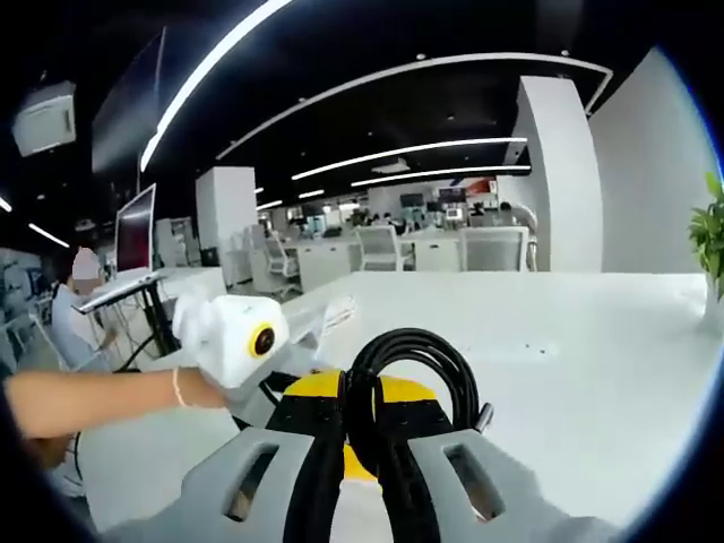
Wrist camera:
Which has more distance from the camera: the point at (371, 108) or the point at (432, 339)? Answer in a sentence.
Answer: Given the point at (432, 339) and the point at (371, 108), the farther one from the lens is the point at (371, 108).
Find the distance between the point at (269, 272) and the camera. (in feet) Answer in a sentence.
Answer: The estimated depth of the point at (269, 272) from the camera is 11.3 ft.
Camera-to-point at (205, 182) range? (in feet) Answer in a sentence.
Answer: In this image, the depth of the point at (205, 182) is roughly 12.3 ft.
